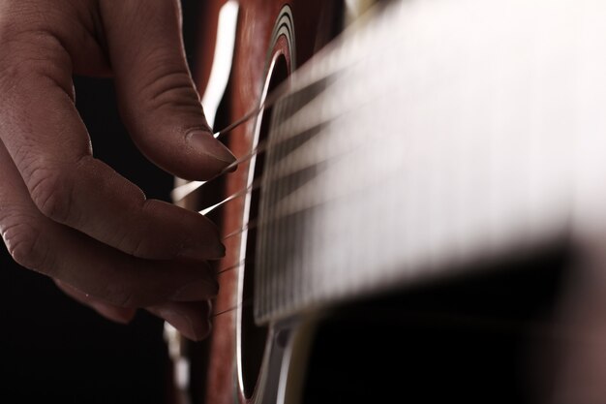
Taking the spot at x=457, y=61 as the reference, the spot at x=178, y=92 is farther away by 58 mm.
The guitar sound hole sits 340 mm from the camera.
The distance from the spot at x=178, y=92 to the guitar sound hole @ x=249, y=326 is 76 mm.
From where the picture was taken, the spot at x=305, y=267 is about 300 mm away.
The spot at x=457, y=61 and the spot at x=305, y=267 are 78 mm apart.
